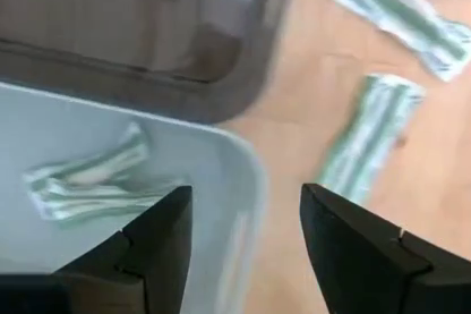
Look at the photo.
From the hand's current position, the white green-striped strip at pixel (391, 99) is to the right.
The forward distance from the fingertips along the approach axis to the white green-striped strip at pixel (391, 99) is 117 millimetres.
